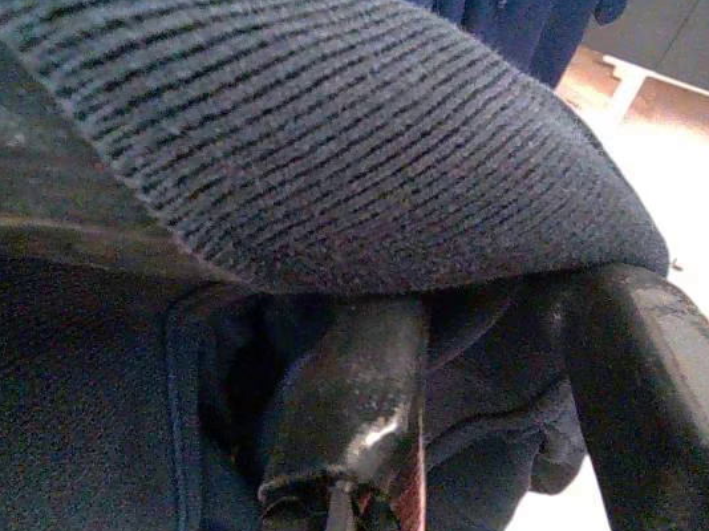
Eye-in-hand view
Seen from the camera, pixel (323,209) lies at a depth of 60 millimeters.
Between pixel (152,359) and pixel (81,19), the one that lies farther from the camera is pixel (152,359).
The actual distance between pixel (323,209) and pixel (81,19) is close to 31 millimeters.
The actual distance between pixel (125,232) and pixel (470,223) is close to 40 millimeters.
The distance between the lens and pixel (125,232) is 61 millimeters.
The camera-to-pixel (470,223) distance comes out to 66 millimeters.
